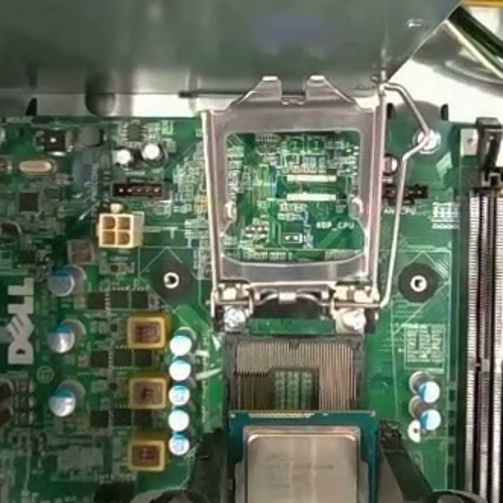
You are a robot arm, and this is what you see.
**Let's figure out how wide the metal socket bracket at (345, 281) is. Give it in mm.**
47 mm

